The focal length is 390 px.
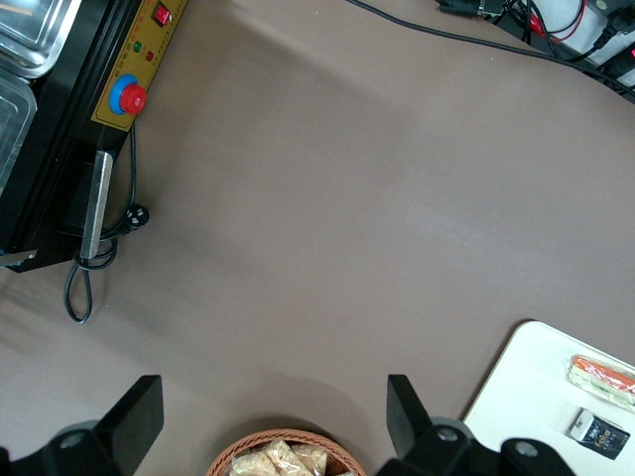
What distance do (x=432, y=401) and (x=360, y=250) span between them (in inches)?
10.87

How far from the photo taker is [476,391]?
24.42 inches

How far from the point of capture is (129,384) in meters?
0.627

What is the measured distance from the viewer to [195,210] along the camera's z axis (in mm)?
589

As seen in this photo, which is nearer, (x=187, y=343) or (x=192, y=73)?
(x=192, y=73)

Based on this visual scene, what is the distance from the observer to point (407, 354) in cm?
61.2

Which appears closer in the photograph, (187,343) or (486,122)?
(486,122)

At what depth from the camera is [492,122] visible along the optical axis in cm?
56.9

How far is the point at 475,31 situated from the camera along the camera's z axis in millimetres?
554

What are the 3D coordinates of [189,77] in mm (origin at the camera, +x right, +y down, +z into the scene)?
(-193, -243, 563)

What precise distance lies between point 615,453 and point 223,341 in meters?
0.625

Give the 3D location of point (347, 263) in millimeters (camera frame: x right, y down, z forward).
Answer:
(42, 31, 596)

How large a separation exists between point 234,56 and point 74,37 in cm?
21.2

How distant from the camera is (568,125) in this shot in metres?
0.571

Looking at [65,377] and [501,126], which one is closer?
[501,126]

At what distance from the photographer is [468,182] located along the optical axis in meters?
0.579

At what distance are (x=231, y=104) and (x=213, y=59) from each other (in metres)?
0.068

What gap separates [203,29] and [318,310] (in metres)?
0.452

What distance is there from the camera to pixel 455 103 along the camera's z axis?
0.565 m

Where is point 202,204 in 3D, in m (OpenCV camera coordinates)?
(-0.179, -0.059, 0.587)

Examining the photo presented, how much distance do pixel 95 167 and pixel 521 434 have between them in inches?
28.66
